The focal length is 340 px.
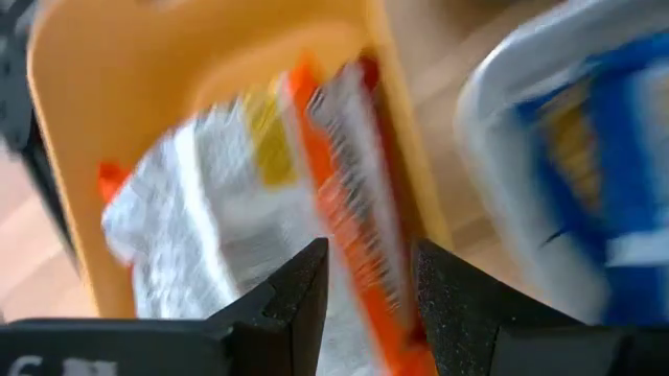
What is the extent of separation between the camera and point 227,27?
181 millimetres

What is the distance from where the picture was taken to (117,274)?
152 mm

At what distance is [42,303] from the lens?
0.833ft

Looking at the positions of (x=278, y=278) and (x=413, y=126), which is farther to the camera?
(x=413, y=126)

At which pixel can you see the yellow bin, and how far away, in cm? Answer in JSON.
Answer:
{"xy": [157, 63], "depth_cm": 18.4}

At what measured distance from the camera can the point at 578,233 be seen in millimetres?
154

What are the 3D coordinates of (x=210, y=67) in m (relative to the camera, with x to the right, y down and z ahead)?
(-0.075, -0.074, 0.199)

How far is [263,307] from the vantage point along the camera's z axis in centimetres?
6.2

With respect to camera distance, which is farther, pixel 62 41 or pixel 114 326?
pixel 62 41

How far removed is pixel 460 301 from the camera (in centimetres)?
7.2

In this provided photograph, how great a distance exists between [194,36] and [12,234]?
8.72 inches

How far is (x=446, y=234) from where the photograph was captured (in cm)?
17.3

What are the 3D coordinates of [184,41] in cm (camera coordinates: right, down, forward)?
(-8.3, -8.1, 18.1)

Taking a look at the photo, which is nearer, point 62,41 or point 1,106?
point 62,41

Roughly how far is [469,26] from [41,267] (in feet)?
1.09

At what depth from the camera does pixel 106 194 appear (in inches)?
6.11

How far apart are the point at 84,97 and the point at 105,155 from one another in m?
0.03

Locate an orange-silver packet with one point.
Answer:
[350,226]

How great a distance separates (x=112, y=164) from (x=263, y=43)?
0.335ft
